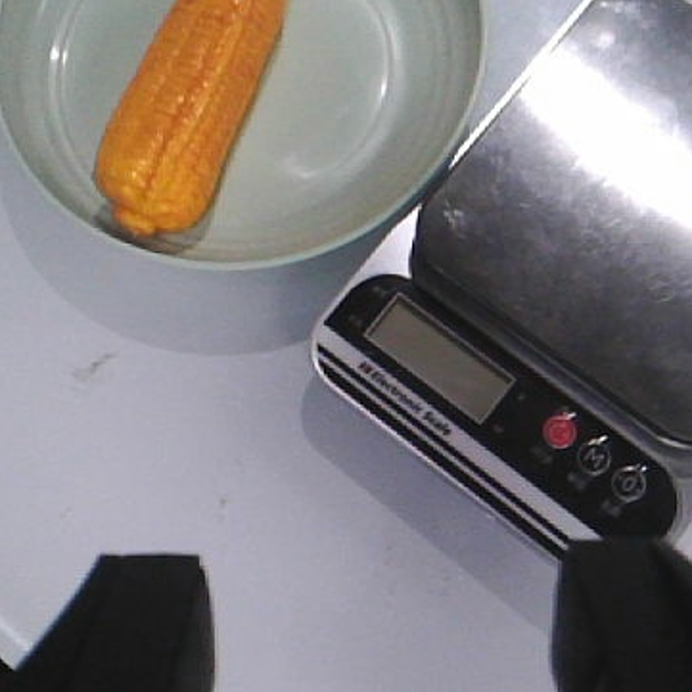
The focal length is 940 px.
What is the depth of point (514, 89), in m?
0.356
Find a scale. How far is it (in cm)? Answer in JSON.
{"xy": [581, 322], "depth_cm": 32.9}
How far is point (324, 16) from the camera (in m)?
0.399
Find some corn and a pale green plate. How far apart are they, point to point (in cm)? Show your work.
Corn: at (177, 121), depth ≈ 34.7 cm
Pale green plate: at (359, 114), depth ≈ 38.7 cm
Difference across the image ≈ 6.8 cm
Depth difference = 38.7 − 34.7 = 4.0 cm
Total distance = √(difference across the image² + depth difference²) = √(6.8² + 4.0²) = 7.9 cm
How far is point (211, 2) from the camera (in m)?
0.360
